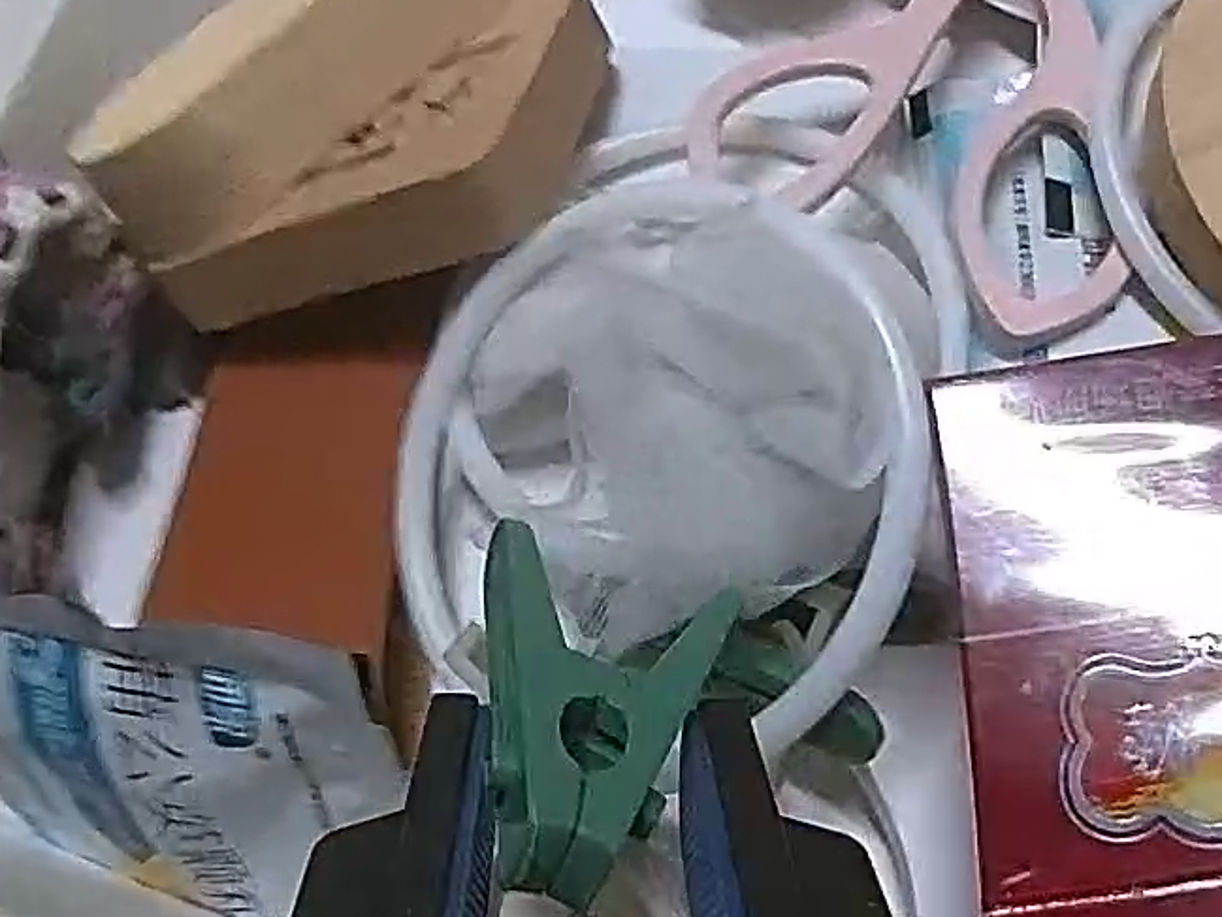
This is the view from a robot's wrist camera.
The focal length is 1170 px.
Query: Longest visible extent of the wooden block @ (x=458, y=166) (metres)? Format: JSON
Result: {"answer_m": 0.075}
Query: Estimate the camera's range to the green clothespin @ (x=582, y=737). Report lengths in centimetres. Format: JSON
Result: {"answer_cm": 12.2}
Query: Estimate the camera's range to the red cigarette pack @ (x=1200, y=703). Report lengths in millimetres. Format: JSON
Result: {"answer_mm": 110}
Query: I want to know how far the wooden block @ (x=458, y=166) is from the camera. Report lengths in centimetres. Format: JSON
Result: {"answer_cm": 15.9}
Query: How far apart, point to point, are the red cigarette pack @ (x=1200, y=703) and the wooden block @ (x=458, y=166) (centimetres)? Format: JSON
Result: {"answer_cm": 11.7}
